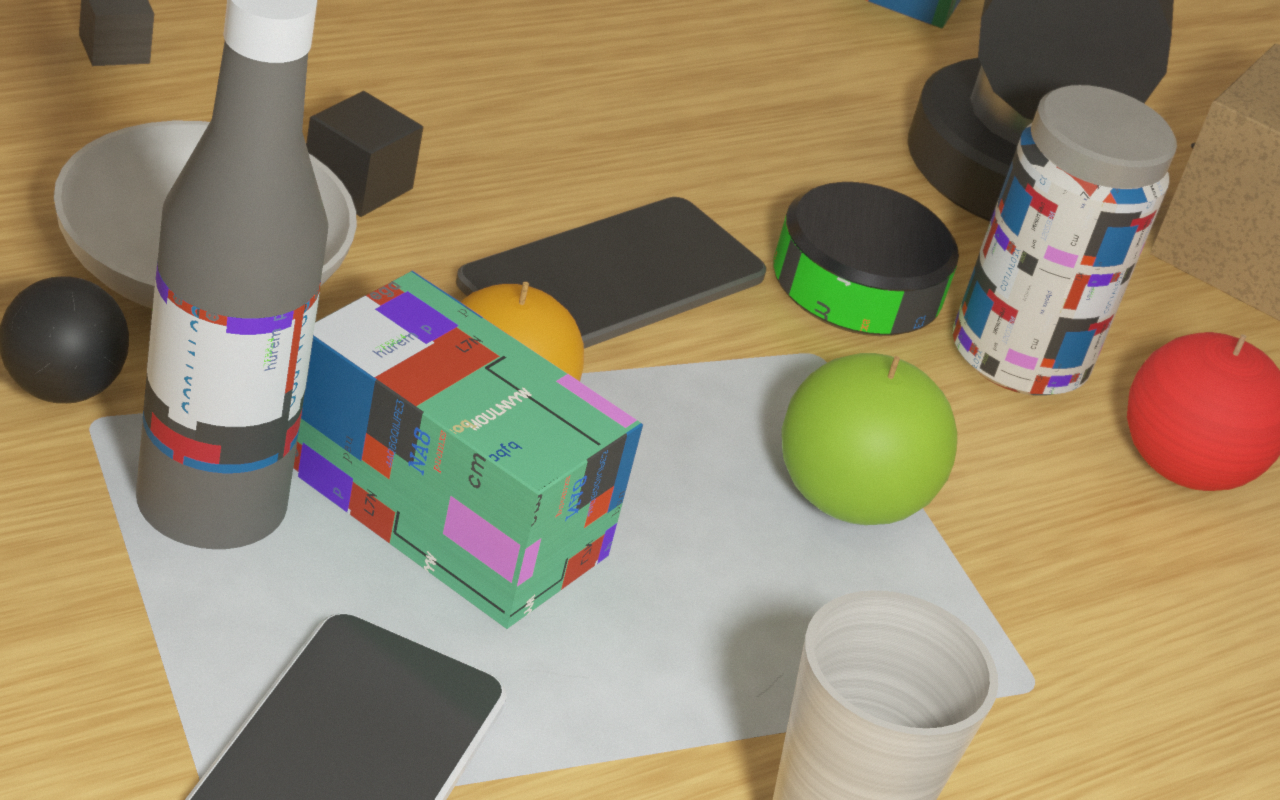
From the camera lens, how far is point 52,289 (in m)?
0.95

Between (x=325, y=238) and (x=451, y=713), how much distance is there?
0.591 feet

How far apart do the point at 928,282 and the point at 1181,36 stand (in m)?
0.40

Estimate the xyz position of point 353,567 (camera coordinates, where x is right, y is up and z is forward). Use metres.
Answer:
(-0.113, -0.066, 0.939)

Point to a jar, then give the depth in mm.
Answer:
(1064, 239), 1058 mm

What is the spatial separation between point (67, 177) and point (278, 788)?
33.6 cm

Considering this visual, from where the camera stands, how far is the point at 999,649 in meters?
0.98

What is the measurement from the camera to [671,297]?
3.632 feet

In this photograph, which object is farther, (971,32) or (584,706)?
(971,32)

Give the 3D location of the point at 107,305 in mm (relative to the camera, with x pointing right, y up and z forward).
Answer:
(-214, 38, 959)

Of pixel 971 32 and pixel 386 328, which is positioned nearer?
pixel 386 328

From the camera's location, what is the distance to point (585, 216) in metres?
1.16

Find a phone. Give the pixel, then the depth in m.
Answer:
(626, 268), 1.118 m

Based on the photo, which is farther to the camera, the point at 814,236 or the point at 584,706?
the point at 814,236

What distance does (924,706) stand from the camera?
0.85 m

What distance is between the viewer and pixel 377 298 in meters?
0.95

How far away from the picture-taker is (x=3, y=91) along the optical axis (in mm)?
1141

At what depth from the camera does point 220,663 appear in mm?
885
